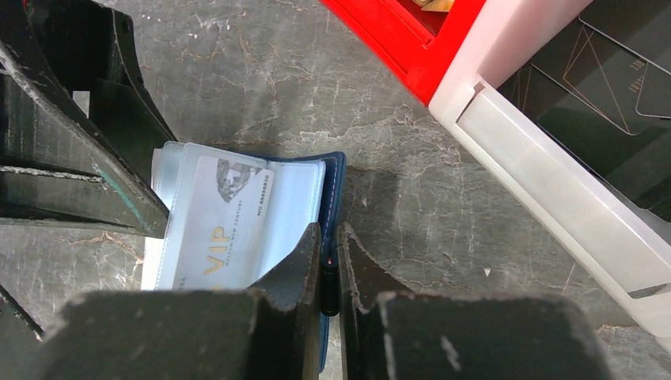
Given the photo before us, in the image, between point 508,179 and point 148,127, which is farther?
point 148,127

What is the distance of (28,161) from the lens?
146 mm

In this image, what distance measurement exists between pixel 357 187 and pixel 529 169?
0.302 ft

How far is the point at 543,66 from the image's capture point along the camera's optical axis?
6.00 inches

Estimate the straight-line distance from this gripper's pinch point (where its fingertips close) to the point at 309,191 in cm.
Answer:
2.6

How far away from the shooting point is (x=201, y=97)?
0.25 meters

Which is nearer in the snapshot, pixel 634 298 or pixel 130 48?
pixel 634 298

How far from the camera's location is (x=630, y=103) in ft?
0.44

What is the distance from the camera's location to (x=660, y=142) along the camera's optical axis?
13.0 cm

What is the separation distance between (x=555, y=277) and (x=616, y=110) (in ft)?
0.25

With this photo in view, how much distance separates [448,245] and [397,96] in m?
0.09

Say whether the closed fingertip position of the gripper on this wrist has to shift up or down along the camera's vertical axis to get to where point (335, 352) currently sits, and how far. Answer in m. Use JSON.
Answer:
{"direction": "down", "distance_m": 0.075}

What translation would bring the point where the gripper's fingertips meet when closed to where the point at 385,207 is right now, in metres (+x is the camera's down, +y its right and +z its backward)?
(-0.008, 0.030, -0.041)

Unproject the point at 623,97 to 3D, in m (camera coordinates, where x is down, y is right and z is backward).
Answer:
(-0.038, 0.117, -0.136)

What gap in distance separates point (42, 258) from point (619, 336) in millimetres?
426

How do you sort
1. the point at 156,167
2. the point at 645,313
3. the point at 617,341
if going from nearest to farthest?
the point at 645,313
the point at 617,341
the point at 156,167

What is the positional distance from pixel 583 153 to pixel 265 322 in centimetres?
15.6

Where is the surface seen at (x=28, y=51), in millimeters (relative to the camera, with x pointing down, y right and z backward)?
(-54, -119, -132)

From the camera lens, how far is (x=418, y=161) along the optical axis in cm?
18.5

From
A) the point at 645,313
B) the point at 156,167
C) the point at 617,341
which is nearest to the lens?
the point at 645,313

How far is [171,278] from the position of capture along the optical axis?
6.30 inches

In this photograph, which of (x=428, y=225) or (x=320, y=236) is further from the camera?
(x=428, y=225)

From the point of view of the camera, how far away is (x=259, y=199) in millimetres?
188

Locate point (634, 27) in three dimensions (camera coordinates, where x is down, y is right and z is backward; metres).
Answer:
(-0.066, 0.122, -0.137)

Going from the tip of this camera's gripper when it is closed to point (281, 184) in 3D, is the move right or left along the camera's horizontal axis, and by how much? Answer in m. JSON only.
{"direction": "left", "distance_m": 0.027}

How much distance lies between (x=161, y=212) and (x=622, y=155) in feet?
0.65

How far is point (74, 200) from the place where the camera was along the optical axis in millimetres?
153
